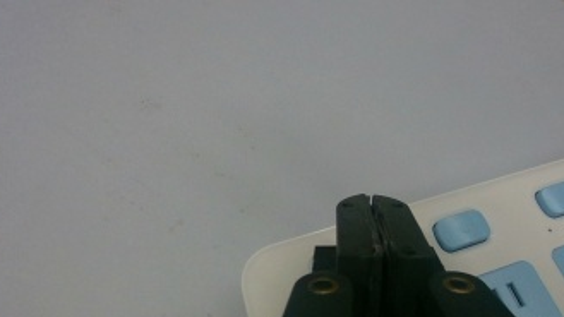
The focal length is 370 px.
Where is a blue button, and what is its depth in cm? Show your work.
Pixel: (462, 230)
Edge pixels: (436, 238), (485, 222)
Size in the image = √((485 - 436)² + (238 - 222)²) = 52 px
Real size ≈ 1.8 cm
Distance from the camera = focal length · real size / size in the image = 370 · 1.8 / 52 = 12.8 cm
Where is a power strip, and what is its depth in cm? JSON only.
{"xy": [523, 249], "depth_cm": 12.4}
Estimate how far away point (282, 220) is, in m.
0.157
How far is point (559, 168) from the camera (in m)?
0.141
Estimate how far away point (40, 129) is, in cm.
17.1
